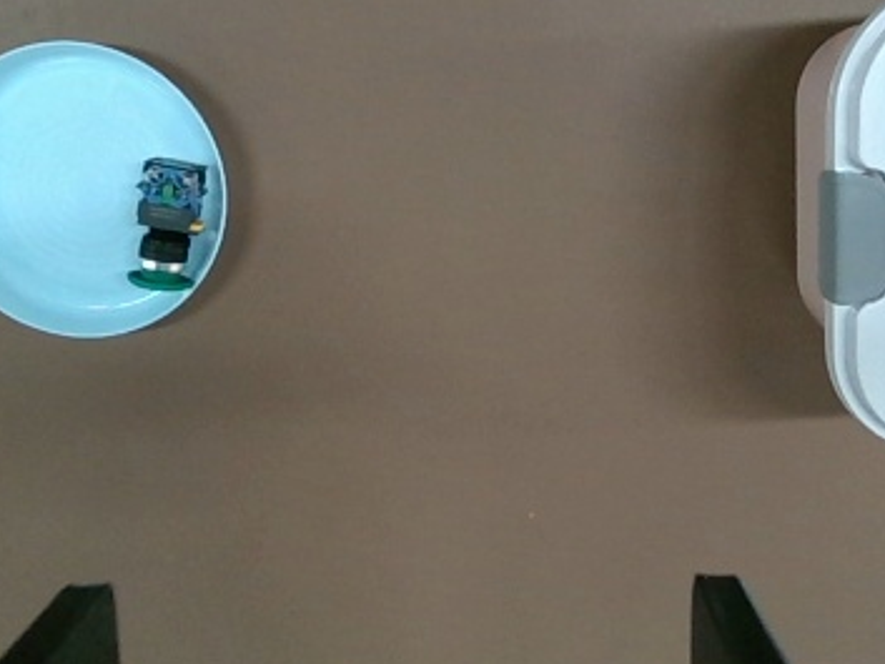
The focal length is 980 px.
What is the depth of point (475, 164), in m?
0.614
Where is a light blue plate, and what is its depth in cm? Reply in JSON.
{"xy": [43, 141], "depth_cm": 60.7}
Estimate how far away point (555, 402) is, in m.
0.646
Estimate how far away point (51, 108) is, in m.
0.602
